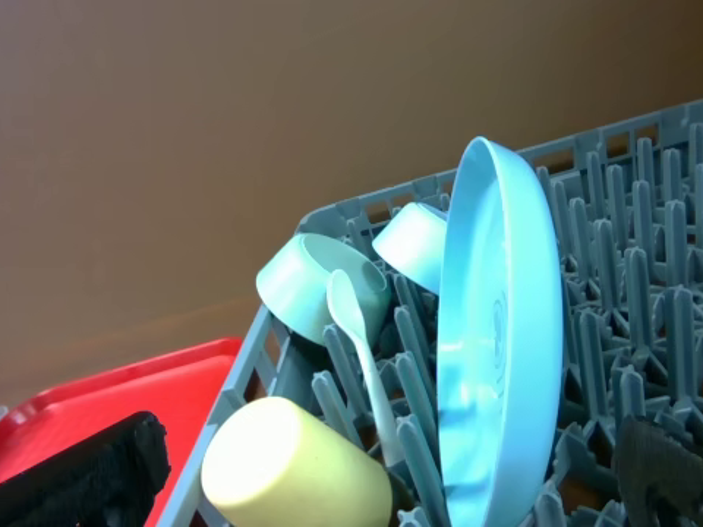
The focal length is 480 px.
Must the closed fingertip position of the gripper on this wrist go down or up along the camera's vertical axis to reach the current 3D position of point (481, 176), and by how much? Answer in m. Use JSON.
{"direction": "up", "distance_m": 0.082}

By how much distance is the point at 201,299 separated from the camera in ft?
2.246

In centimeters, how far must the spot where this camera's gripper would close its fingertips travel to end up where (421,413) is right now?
20.6

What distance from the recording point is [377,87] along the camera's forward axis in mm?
540

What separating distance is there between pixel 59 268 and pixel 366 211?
0.437m

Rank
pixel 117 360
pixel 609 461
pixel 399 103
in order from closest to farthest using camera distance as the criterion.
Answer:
pixel 609 461, pixel 399 103, pixel 117 360

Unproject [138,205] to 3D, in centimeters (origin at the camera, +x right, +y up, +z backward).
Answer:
(-27.0, 7.4, -62.8)

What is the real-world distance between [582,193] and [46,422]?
0.644 meters

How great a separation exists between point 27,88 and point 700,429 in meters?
0.718

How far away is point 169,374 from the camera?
542 mm

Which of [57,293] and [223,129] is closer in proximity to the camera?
[223,129]

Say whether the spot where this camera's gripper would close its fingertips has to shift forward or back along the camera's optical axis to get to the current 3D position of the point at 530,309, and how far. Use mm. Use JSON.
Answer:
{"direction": "forward", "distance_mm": 54}

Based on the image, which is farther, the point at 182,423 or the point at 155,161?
the point at 155,161

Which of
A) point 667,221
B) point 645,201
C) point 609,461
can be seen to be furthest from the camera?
point 645,201

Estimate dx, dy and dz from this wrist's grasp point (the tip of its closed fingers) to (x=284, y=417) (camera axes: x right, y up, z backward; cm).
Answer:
(-4.0, -4.2, -14.3)

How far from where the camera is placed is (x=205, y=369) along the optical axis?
1.720ft

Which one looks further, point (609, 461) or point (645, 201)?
point (645, 201)

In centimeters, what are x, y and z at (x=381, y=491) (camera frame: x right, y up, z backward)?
(1.7, -12.3, -25.6)

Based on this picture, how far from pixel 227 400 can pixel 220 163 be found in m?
0.373

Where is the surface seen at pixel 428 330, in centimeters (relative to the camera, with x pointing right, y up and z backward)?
(6.1, -5.2, -37.1)

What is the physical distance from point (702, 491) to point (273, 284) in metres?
0.335

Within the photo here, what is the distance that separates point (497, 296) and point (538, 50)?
0.372 meters

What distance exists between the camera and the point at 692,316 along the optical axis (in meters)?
0.253

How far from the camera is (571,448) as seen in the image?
0.858ft

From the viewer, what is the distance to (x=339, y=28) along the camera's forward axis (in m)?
0.516

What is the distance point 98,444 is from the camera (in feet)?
0.258

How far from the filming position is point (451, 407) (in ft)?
0.976
